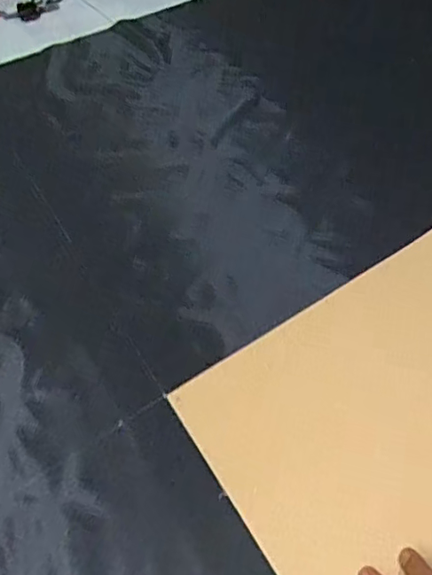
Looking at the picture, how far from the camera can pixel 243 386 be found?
52.4 cm

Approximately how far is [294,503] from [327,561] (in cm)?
4.9

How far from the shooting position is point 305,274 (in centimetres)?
64.4

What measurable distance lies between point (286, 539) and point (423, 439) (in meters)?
0.150

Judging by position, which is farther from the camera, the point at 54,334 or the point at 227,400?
the point at 54,334

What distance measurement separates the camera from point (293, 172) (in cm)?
75.7

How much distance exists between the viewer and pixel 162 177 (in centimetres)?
76.0

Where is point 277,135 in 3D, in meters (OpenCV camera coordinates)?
(0.100, -0.249, 0.834)

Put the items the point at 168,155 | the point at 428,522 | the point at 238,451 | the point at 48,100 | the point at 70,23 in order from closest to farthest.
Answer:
the point at 428,522 → the point at 238,451 → the point at 168,155 → the point at 48,100 → the point at 70,23

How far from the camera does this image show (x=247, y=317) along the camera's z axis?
2.066ft

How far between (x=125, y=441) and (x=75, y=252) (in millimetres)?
273

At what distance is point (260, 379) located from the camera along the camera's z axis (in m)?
0.527

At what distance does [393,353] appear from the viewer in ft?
1.799

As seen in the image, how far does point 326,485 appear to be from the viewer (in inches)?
18.17

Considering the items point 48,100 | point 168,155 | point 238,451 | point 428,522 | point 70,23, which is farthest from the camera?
point 70,23

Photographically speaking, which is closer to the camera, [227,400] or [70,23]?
[227,400]

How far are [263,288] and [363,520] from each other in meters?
0.281

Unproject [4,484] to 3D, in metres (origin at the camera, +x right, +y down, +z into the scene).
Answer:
(-0.192, 0.179, 0.521)

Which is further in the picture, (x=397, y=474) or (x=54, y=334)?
(x=54, y=334)

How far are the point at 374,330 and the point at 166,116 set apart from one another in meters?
0.505

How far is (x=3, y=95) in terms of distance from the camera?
981mm

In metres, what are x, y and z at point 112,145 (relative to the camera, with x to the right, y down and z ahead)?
(-0.161, -0.221, 0.816)

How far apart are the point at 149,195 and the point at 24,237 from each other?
0.174m
